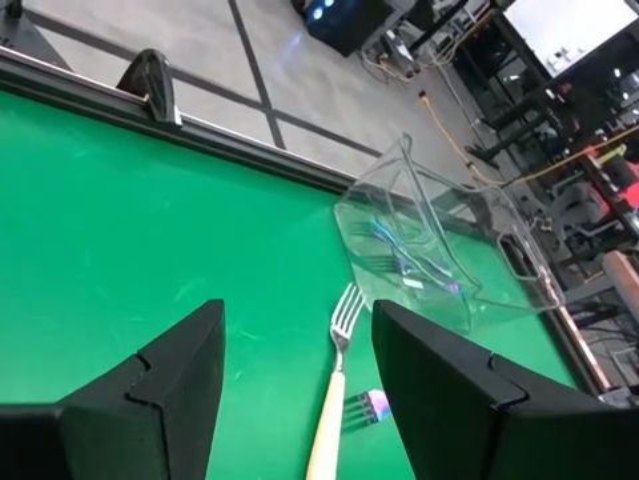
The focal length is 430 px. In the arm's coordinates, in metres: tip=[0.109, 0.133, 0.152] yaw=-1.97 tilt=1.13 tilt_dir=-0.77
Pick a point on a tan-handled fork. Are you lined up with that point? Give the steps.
Tan-handled fork: pixel (325, 447)
Going straight down, the gripper lands at: (81, 442)
Error right in the image ≈ 0.158 m
Error up in the image ≈ 0.017 m
Image right, in the arm's axes = (cos(yaw), sin(yaw)) = (cos(-1.97), sin(-1.97)) = (-0.389, -0.921)
Image up, in the arm's axes = (-sin(yaw), cos(yaw)) = (0.921, -0.389)
Move = error right · image right + error up · image up = 0.158 · (-0.389, -0.921) + 0.017 · (0.921, -0.389) = (-0.046, -0.152) m
New position = tip + move = (0.109, 0.133) + (-0.046, -0.152) = (0.063, -0.019) m
Distance to move = √((-0.046)² + (-0.152)²) = 0.159 m
Lined up (within 0.02 m)? 0.159 ≥ 0.02, so no
